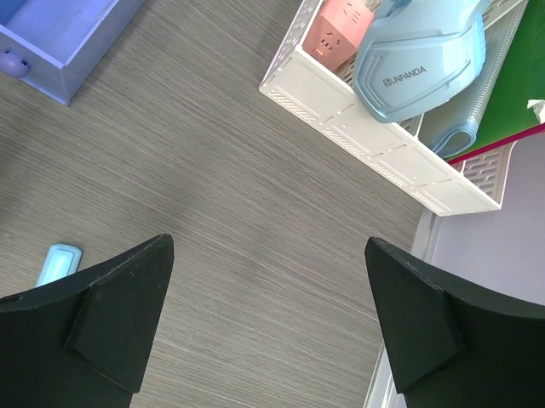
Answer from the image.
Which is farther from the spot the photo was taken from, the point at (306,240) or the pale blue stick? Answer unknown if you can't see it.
The point at (306,240)
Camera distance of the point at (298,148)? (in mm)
399 millimeters
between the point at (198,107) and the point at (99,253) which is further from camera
The point at (198,107)
